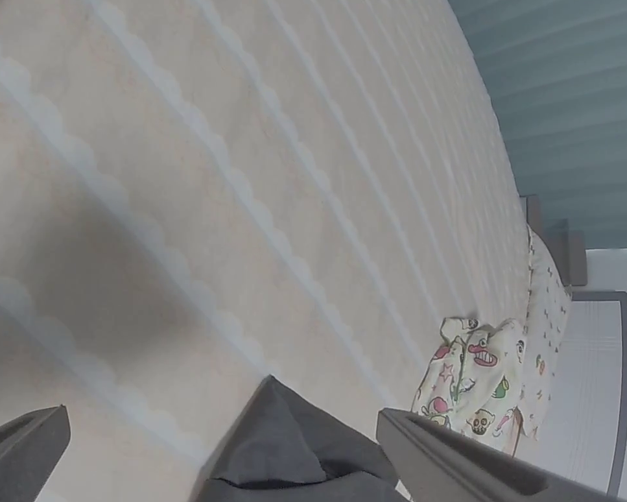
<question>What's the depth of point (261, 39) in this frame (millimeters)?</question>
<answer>252 millimeters</answer>
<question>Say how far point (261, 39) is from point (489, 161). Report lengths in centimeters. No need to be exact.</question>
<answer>81 centimeters</answer>
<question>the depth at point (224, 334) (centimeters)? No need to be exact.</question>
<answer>21 centimeters</answer>
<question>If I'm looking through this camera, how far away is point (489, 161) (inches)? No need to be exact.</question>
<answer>35 inches</answer>
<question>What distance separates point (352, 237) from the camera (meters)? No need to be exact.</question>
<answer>0.33 meters</answer>
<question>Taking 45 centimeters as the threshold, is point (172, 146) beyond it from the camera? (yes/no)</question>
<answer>no</answer>
